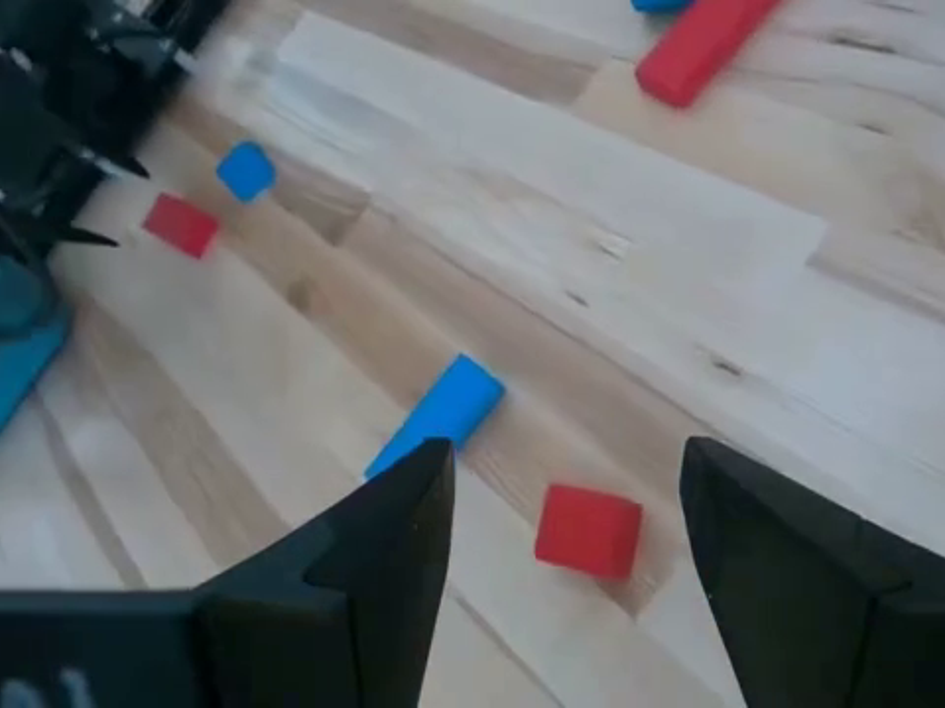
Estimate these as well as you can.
With fake shallow focus locked on the nearest part of the scene, which of the red cube at (x=182, y=225) or the red block at (x=589, y=524) would look crisper?
the red block

Which edge of the image, left or right, should be trimmed inward to remove the red block at (x=589, y=524) while keeping the red cube at (x=182, y=225)?
right

With the photo rotated by two full turns, is the red cube at (x=182, y=225) to the left or right of the red block at (x=589, y=524)?
left

